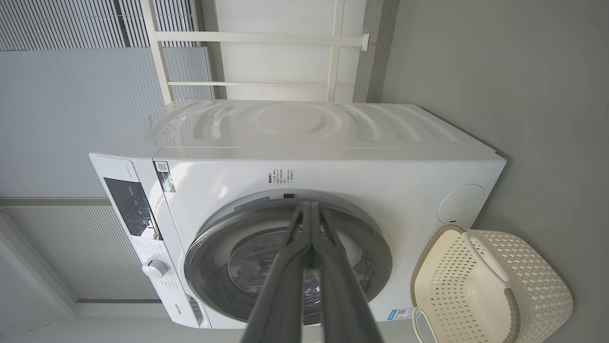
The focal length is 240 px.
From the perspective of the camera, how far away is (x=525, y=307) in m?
0.30

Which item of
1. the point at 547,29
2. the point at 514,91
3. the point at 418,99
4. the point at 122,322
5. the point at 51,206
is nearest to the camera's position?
the point at 547,29

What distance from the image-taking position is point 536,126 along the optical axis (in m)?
0.39

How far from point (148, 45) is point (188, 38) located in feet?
0.81

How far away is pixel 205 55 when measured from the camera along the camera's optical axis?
3.394ft

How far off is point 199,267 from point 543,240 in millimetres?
628

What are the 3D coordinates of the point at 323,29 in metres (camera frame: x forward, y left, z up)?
(1.023, -0.089, 0.624)

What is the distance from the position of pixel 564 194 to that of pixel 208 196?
597mm

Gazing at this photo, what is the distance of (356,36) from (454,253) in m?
0.99

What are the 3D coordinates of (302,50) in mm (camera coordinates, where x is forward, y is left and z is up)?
(1052, 3, 546)

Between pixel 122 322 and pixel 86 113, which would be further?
pixel 122 322

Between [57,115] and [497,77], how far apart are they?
1778mm

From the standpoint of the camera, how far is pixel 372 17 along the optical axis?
962 mm

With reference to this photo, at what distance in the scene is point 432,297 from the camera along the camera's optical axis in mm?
557

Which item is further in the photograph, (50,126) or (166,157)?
(50,126)

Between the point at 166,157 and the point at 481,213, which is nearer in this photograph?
the point at 166,157

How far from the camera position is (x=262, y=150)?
1.422 ft

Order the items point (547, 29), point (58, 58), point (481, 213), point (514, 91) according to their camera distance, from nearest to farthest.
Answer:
point (547, 29) → point (514, 91) → point (481, 213) → point (58, 58)

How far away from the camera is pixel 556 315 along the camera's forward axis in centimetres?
31.0

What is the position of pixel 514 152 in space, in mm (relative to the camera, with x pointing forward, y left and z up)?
(440, -408, 36)

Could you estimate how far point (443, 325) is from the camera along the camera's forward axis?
0.52m

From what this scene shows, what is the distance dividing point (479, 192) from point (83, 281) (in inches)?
99.47

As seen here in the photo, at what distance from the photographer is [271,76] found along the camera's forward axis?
3.598ft
